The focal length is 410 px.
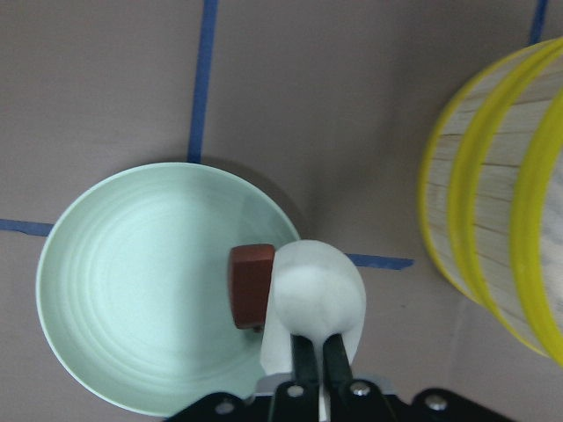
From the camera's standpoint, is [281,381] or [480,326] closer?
[281,381]

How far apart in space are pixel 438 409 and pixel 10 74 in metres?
0.355

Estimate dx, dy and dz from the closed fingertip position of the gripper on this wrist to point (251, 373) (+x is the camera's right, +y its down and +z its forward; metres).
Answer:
(-0.039, 0.073, 0.170)

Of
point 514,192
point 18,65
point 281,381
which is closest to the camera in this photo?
point 281,381

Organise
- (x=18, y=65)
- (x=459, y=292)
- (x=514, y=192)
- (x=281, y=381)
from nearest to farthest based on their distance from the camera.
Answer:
(x=281, y=381), (x=514, y=192), (x=18, y=65), (x=459, y=292)

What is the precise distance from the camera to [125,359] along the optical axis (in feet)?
1.103

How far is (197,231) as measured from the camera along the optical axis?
12.96 inches

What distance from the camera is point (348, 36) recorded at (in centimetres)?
32.6

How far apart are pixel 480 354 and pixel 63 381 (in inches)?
14.87

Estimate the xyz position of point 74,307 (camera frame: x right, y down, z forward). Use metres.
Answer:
(-0.163, 0.074, 0.316)

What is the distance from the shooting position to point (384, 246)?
35.0cm

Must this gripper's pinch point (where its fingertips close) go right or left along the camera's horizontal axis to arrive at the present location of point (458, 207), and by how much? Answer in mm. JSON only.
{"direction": "right", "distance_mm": 102}

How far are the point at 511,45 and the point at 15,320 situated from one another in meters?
0.469

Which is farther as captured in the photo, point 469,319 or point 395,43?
point 469,319

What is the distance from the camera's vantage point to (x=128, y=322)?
1.108ft

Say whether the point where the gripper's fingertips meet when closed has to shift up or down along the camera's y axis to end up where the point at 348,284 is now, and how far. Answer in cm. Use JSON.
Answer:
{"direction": "up", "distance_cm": 2.8}

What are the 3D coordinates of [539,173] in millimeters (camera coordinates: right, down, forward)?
(134, -20, 213)

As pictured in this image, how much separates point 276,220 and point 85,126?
0.543ft

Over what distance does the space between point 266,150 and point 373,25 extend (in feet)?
0.432

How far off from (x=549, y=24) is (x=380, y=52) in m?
0.150

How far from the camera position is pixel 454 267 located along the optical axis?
0.975 feet

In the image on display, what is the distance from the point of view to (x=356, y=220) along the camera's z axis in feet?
1.132

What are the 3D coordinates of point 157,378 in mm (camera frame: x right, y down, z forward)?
(-104, 136, 333)

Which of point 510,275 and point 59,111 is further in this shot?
point 59,111

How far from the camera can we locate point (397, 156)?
1.116 feet

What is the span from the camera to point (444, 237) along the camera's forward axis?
29.3cm

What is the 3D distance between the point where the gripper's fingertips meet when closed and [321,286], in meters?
0.028
